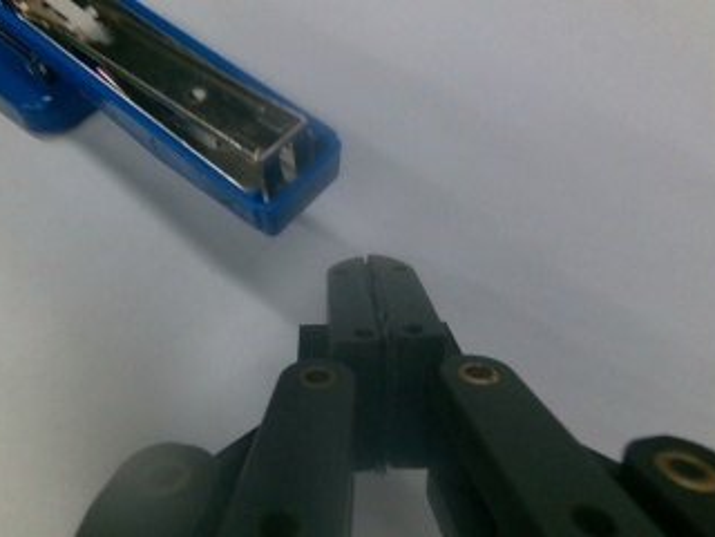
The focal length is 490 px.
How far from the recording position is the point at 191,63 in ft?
0.32

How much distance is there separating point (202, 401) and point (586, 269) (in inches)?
3.87

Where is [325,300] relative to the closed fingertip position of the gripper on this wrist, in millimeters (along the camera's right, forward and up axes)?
(-9, 5, 1)

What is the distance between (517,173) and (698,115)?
58 millimetres

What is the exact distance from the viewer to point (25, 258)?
11.8cm

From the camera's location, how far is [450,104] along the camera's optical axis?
0.472 ft

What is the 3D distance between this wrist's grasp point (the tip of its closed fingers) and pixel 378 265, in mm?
19

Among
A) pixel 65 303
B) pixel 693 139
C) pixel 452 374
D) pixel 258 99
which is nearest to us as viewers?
pixel 452 374

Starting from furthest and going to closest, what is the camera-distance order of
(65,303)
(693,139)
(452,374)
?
(693,139) → (65,303) → (452,374)

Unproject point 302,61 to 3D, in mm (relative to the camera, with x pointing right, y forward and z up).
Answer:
(-17, 148, 64)

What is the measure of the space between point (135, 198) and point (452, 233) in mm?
85

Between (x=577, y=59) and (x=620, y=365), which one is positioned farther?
(x=577, y=59)

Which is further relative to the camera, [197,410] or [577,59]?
[577,59]

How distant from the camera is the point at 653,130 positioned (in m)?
0.14

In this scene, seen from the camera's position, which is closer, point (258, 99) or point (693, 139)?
point (258, 99)

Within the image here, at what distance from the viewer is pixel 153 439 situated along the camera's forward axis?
0.10 metres

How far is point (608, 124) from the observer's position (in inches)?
5.67

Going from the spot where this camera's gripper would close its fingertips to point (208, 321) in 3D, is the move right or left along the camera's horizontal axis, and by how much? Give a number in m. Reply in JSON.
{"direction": "left", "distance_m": 0.036}

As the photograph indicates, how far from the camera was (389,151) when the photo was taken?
13.6cm

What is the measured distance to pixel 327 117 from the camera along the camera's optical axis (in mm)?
140

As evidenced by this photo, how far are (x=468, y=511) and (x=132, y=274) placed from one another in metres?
0.09

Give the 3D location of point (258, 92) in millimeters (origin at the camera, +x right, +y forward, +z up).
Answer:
(-19, 93, 34)

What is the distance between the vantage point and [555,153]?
139mm

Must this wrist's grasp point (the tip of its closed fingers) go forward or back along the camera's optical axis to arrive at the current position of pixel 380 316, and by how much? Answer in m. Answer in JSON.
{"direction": "back", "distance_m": 0.029}

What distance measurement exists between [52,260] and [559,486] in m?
0.12

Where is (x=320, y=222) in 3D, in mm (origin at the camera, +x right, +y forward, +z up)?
(-10, 126, 12)

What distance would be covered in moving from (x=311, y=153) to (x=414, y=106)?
6.1cm
